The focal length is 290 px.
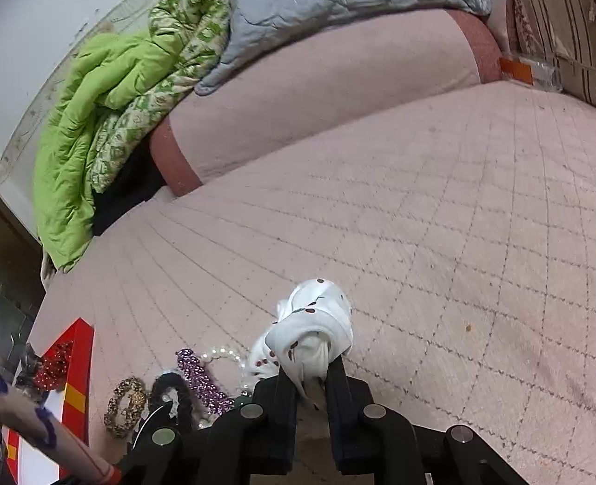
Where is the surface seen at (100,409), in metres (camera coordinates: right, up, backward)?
(-0.217, -0.168, -0.212)

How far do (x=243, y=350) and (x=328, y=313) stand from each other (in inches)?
4.56

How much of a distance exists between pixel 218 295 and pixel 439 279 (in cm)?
19.7

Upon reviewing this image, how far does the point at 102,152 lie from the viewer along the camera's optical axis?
1.850 feet

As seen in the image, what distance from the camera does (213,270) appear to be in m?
0.300

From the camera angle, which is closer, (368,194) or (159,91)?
(368,194)

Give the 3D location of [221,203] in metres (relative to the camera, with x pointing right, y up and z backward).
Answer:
(-0.117, 0.061, -0.423)

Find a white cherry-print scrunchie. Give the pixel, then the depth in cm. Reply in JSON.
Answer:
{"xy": [312, 333], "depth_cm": 9.8}

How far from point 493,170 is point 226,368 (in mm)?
306

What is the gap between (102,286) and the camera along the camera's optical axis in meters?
0.421

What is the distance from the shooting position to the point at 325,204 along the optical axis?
304 millimetres

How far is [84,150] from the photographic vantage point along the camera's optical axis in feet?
1.861

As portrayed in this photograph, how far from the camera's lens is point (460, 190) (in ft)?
0.764

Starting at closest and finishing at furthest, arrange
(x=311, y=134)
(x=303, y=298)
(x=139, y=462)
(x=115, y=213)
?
1. (x=139, y=462)
2. (x=303, y=298)
3. (x=311, y=134)
4. (x=115, y=213)

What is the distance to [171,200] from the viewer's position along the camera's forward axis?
0.584 m

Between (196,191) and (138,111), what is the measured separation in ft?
0.777

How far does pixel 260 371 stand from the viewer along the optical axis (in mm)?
124

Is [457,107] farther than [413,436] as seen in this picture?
Yes
